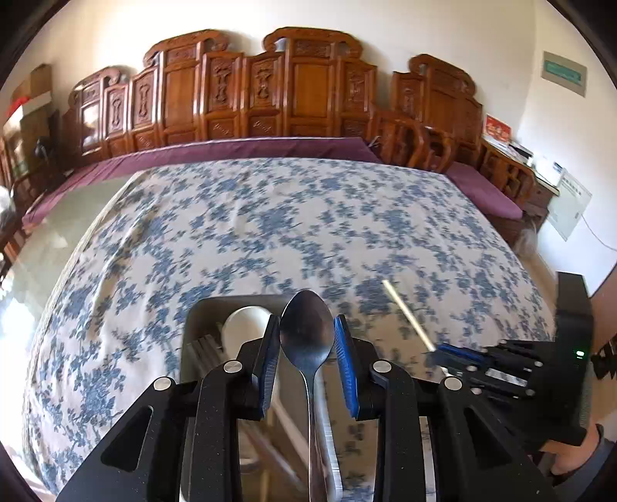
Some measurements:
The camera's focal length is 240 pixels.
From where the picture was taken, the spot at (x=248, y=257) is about 342 millimeters away.
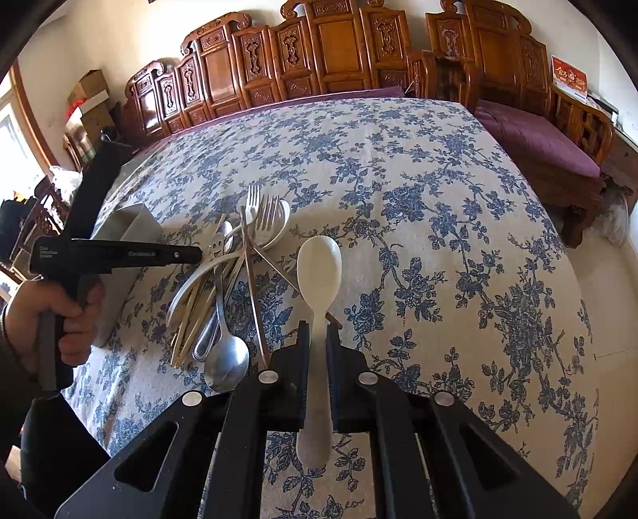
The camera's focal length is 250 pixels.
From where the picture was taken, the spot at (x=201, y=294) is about 228 millimeters away.
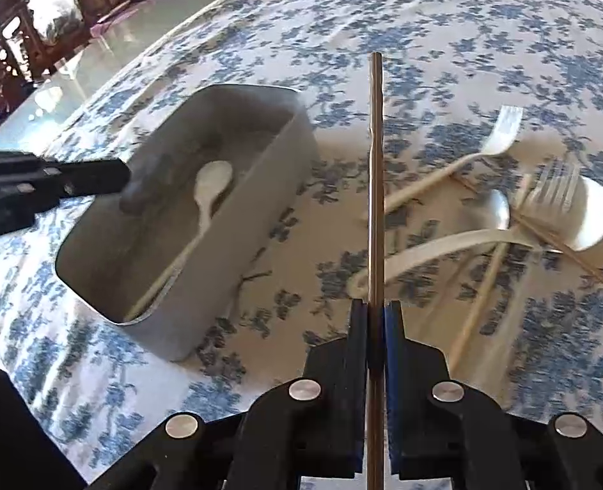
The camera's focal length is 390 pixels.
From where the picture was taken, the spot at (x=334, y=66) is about 397 millimeters away.
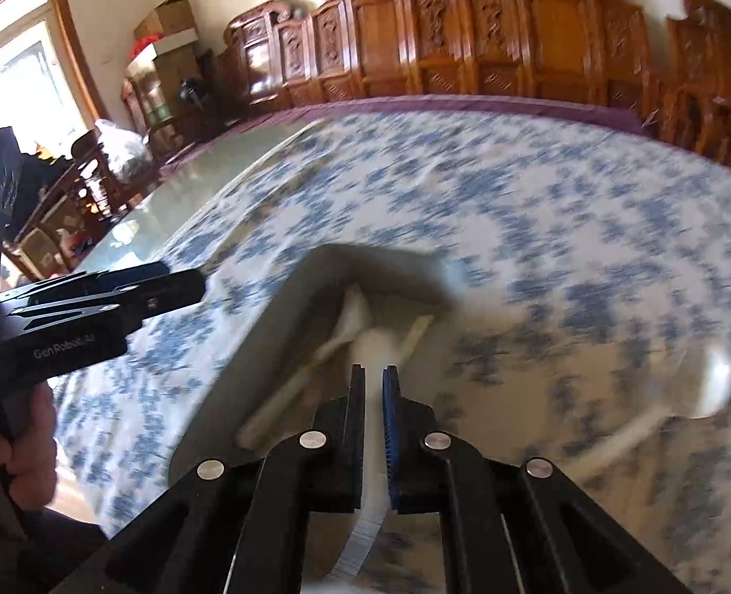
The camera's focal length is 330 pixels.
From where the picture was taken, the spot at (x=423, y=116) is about 570 millimeters away.
